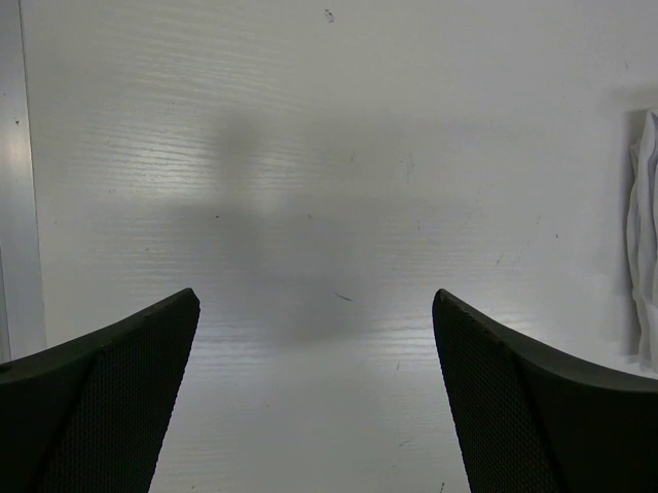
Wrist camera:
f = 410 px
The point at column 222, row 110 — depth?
Looks like 22.7 cm.
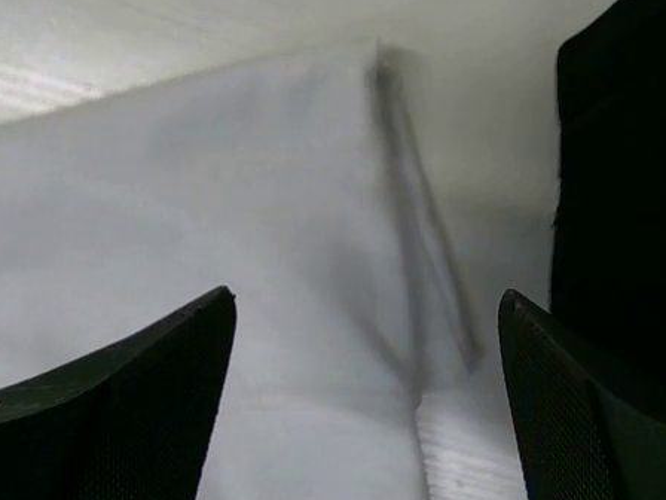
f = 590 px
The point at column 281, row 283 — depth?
Looks like 23.3 cm.
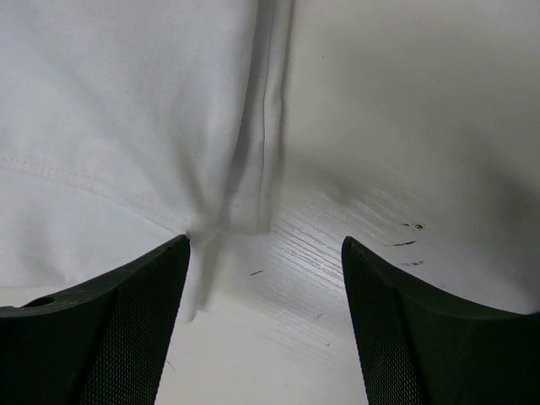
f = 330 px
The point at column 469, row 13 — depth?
Looks like 12.8 cm.
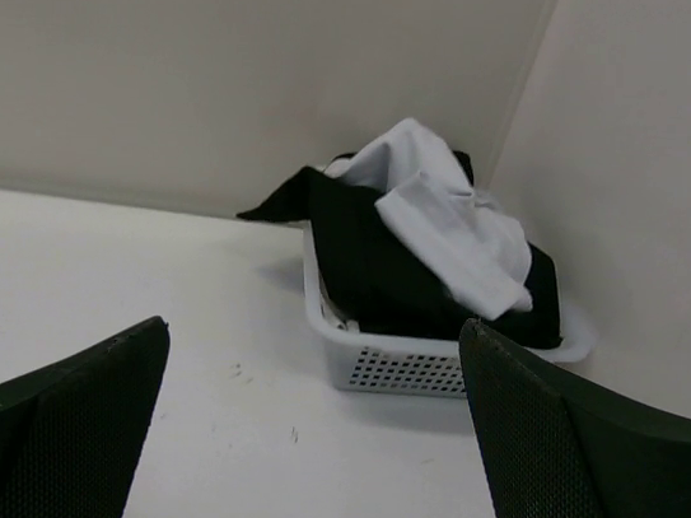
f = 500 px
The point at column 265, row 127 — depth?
Looks like 68.3 cm.
